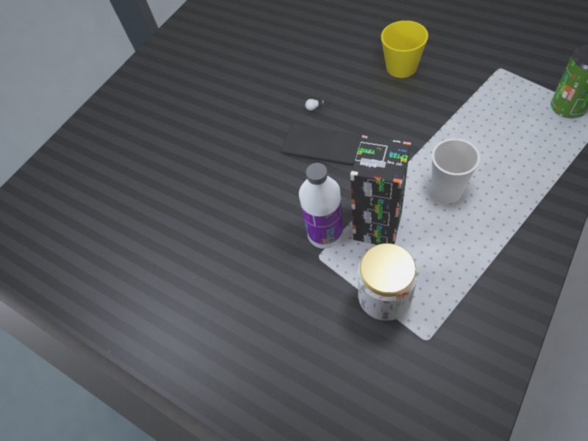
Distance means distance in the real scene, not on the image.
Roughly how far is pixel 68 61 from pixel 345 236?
2.100 meters

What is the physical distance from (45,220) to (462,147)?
0.788 metres

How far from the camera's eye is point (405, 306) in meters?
0.709

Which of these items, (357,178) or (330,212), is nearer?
(357,178)

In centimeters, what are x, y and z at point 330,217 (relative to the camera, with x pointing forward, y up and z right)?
(74.2, 0.4, 5.6)

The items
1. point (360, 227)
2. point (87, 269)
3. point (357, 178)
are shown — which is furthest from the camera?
point (87, 269)

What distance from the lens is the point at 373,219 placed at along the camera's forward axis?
746 mm

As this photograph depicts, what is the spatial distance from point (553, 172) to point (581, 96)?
0.470ft

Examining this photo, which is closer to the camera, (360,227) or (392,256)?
(392,256)

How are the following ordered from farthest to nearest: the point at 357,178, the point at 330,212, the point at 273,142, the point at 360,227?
the point at 273,142 → the point at 360,227 → the point at 330,212 → the point at 357,178

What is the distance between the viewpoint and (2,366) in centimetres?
157.9

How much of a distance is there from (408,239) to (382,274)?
16.5 cm

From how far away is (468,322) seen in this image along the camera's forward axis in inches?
28.80

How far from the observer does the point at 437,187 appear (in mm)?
808

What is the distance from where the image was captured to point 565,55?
0.983 meters

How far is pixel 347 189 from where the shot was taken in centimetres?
88.3

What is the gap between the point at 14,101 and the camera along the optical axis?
2254 millimetres

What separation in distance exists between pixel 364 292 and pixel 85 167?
65.4 cm

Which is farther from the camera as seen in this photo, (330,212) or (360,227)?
(360,227)

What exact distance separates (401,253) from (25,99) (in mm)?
2201

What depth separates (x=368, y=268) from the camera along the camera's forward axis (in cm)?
67.6

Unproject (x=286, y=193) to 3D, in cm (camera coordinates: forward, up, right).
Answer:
(89.6, 5.0, -1.4)

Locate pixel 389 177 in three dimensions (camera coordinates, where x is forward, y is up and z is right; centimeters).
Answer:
(65.1, 5.9, 13.0)
